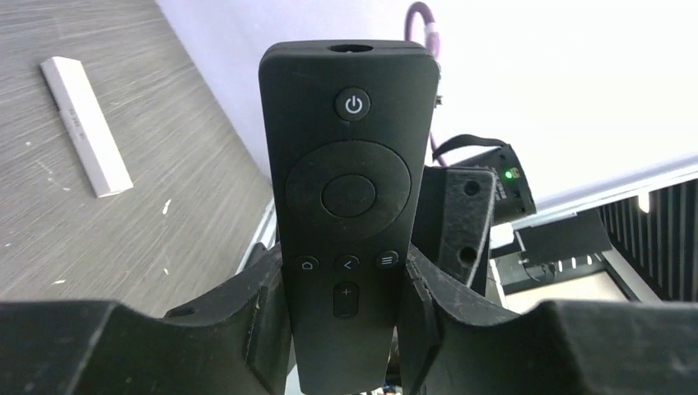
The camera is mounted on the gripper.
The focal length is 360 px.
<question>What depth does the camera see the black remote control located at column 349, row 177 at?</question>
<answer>Estimated at 3.6 inches.</answer>
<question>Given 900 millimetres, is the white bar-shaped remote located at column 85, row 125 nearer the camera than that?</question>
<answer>yes</answer>
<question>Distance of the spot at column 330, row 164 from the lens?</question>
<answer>That's 3.5 inches.</answer>
